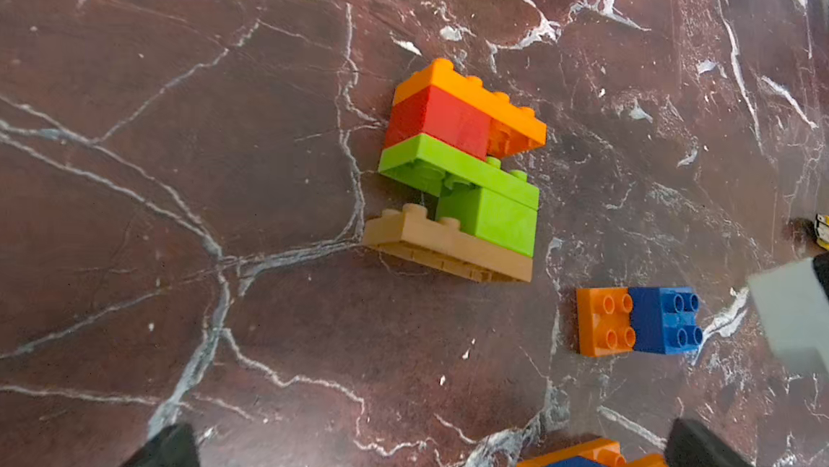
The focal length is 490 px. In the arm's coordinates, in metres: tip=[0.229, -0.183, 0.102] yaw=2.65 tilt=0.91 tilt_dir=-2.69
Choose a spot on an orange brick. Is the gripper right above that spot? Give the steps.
Orange brick: at (602, 303)
Where the gripper would land: (270, 377)
Error right in the image ≈ 0.164 m
Error up in the image ≈ 0.021 m
Image right, in the arm's axes = (cos(yaw), sin(yaw)) = (cos(2.65), sin(2.65)) = (-0.882, 0.472)
Image up, in the arm's axes = (-sin(yaw), cos(yaw)) = (-0.472, -0.882)
Move = error right × image right + error up × image up = 0.164 × (-0.882, 0.472) + 0.021 × (-0.472, -0.882) = (-0.155, 0.059) m
Target = tip + move = (0.229, -0.183) + (-0.155, 0.059) = (0.074, -0.124) m
Length of the move = √((-0.155)² + 0.059²) = 0.166 m
Lined up (within 0.02 m)? 0.166 ≥ 0.02, so no
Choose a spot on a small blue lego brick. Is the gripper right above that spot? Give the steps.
Small blue lego brick: at (665, 306)
Where the gripper would land: (270, 377)
Error right in the image ≈ 0.195 m
Error up in the image ≈ 0.019 m
Image right, in the arm's axes = (cos(yaw), sin(yaw)) = (cos(2.65), sin(2.65)) = (-0.882, 0.472)
Image up, in the arm's axes = (-sin(yaw), cos(yaw)) = (-0.472, -0.882)
Move = error right × image right + error up × image up = 0.195 × (-0.882, 0.472) + 0.019 × (-0.472, -0.882) = (-0.181, 0.075) m
Target = tip + move = (0.229, -0.183) + (-0.181, 0.075) = (0.048, -0.108) m
Length of the move = √((-0.181)² + 0.075²) = 0.196 m
Lined up (within 0.02 m)? 0.196 ≥ 0.02, so no
